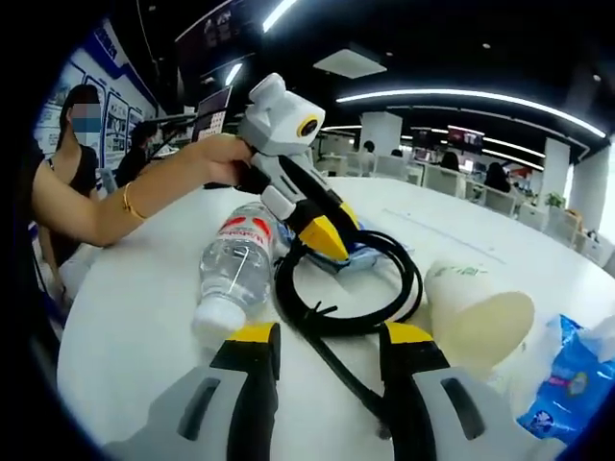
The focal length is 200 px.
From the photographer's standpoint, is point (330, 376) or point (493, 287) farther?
point (330, 376)

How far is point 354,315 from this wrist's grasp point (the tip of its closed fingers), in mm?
32

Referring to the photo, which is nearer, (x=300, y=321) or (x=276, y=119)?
(x=300, y=321)

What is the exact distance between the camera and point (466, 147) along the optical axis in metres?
2.248

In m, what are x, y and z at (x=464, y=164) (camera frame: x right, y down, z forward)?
(2.128, -1.047, 2.404)

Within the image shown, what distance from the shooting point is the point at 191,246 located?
0.236 m

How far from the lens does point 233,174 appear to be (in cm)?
20.7

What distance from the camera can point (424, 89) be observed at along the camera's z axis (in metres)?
2.861

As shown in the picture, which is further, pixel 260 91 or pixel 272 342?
pixel 260 91

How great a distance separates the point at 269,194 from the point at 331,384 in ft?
0.523

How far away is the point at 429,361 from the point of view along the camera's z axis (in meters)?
0.064

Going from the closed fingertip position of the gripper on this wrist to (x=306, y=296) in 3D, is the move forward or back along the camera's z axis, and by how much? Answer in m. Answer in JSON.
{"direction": "forward", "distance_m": 0.046}

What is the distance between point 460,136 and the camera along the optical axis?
2238 mm

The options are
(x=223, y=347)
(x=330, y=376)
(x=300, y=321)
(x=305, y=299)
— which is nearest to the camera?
(x=223, y=347)

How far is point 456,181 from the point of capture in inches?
69.37

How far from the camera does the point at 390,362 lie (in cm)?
7.3

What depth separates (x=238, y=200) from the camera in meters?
0.467

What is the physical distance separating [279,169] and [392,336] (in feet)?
0.571

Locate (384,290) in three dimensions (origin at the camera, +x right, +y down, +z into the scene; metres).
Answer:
(0.060, 0.055, 0.189)

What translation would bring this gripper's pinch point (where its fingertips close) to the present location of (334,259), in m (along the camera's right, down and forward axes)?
(-0.001, -0.032, 0.057)

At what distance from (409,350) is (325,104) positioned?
5.375m

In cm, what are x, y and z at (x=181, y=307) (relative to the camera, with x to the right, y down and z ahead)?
(-12.2, 6.3, 13.5)

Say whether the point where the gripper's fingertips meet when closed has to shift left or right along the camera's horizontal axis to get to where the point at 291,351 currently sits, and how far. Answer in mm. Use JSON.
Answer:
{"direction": "left", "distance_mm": 32}

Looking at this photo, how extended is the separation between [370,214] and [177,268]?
364 mm

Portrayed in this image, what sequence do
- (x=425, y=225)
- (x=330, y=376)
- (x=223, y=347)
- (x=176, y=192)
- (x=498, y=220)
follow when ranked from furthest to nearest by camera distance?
(x=498, y=220), (x=425, y=225), (x=176, y=192), (x=330, y=376), (x=223, y=347)

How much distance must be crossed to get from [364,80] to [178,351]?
469.7 cm

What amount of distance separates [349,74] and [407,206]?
12.533ft
